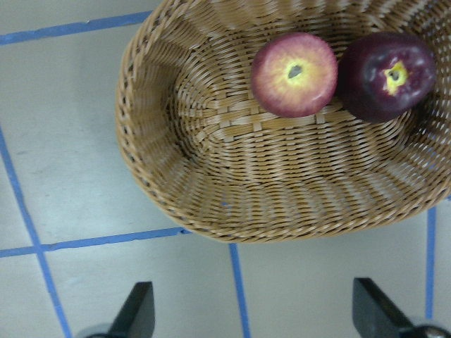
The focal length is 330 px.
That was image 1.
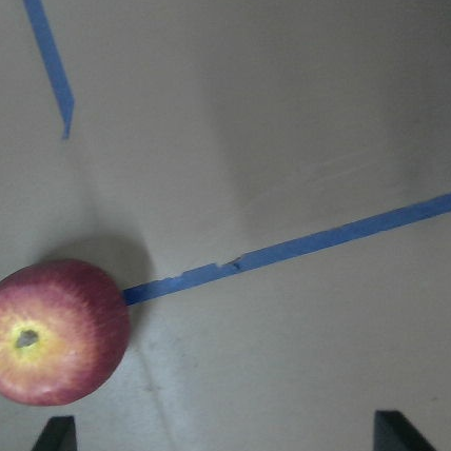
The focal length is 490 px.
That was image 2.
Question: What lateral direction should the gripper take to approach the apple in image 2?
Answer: left

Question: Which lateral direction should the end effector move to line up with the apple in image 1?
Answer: right

